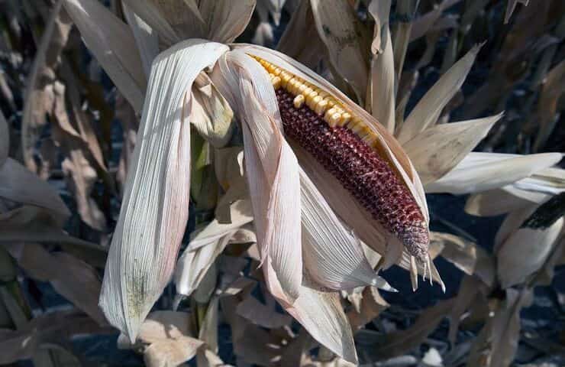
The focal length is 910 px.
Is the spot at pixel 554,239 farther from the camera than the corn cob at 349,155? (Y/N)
Y.

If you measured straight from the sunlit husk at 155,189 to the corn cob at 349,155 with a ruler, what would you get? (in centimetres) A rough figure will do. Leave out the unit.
14

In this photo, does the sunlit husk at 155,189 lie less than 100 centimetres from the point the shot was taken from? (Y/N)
Y.

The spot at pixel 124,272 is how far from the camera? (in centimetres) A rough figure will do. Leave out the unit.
62

